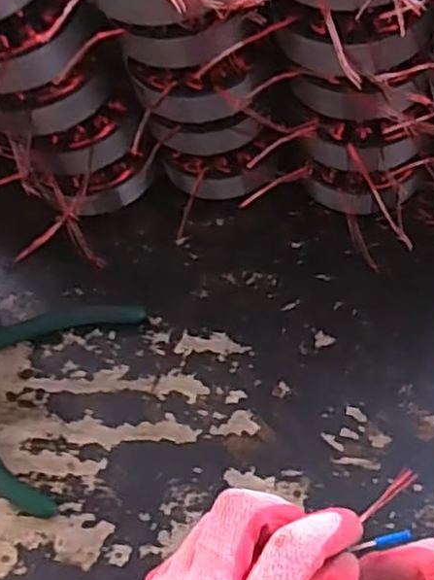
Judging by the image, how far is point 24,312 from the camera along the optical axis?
1.521 ft

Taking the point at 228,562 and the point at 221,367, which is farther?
the point at 221,367

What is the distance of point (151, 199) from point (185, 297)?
0.09m

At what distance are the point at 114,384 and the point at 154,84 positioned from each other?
180 millimetres

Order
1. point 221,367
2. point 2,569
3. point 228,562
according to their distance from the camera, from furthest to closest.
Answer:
point 221,367, point 2,569, point 228,562

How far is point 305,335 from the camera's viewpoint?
42.1cm

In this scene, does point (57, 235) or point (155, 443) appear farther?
point (57, 235)

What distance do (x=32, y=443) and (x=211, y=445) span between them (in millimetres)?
104

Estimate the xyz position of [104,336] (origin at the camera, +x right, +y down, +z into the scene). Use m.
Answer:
(-0.070, 0.029, 0.443)

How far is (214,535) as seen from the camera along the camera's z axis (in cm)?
27.0

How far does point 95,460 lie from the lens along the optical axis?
0.40 metres

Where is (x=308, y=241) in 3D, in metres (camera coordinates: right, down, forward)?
(0.062, -0.033, 0.456)

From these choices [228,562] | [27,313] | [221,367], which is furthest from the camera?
[27,313]

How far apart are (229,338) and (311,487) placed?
0.10 m

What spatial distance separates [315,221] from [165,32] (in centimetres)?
16.2

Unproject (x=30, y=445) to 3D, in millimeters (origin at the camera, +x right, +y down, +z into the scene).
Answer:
(-106, 90, 411)

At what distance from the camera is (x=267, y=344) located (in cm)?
42.2

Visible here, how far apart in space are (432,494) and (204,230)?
8.91 inches

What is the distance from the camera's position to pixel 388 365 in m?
0.41

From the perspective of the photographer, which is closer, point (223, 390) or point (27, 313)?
point (223, 390)

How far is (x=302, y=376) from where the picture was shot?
408mm

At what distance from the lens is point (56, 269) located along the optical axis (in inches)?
18.53

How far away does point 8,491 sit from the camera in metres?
0.40
